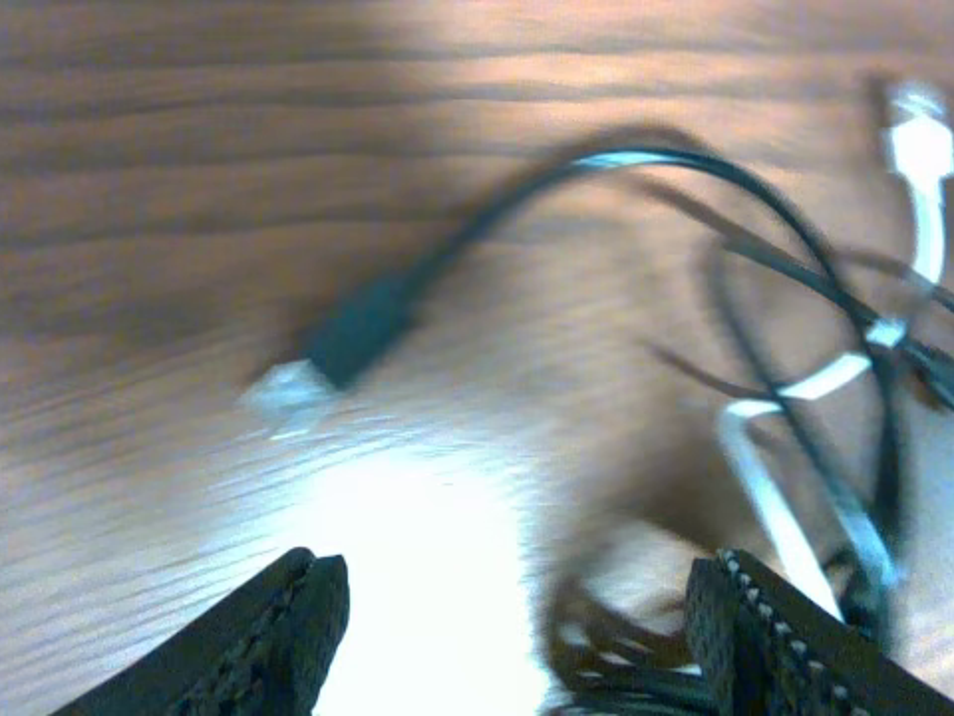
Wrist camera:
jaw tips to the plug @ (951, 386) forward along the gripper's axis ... 11.5 cm
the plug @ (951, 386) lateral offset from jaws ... right by 14.2 cm
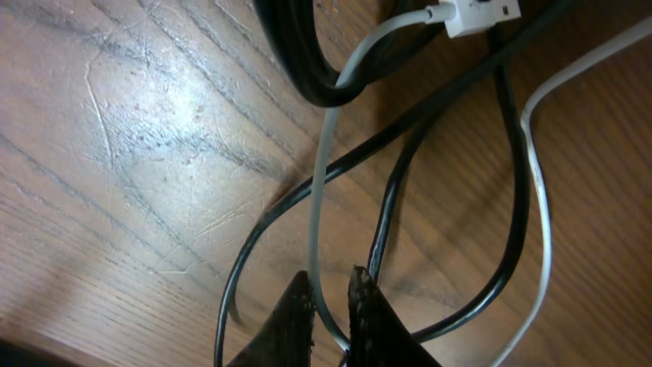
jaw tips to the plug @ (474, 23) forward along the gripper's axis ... 3.7 cm
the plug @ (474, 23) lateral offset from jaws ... right by 4.5 cm
